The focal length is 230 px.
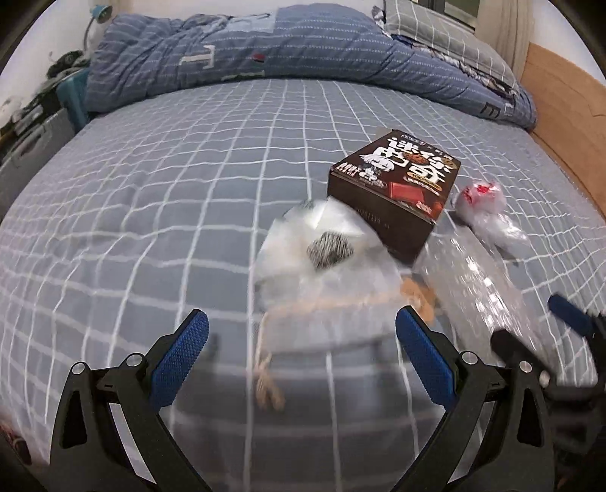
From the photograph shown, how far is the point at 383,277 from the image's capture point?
14.7 centimetres

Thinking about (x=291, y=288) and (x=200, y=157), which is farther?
(x=200, y=157)

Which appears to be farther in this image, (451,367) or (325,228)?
(325,228)

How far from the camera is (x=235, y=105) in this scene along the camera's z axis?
0.420 meters

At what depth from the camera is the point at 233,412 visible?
0.105 m

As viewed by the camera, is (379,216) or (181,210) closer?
(379,216)

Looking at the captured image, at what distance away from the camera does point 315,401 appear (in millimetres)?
113

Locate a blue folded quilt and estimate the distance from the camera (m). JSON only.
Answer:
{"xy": [264, 49], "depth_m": 0.494}

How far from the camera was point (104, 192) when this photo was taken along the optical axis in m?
0.223

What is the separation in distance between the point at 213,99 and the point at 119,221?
44.7 centimetres

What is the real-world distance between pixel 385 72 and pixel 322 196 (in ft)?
2.166

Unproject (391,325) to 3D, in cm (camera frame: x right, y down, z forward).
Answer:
(5.7, 4.9, 13.5)

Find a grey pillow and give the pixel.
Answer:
(435,27)

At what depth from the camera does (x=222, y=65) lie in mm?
526

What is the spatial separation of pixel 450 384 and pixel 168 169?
1.066 ft

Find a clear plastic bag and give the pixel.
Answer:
(325, 257)

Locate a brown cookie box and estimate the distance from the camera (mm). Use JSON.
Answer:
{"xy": [398, 189], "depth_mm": 155}

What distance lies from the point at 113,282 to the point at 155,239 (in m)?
0.055

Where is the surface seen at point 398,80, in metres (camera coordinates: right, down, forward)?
(0.321, -0.553, 0.565)

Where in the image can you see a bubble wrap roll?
[477,287]

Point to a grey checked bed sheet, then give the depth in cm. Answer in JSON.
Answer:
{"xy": [151, 211], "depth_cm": 19.9}

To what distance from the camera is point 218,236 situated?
0.593 feet

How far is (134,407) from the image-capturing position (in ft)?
0.134
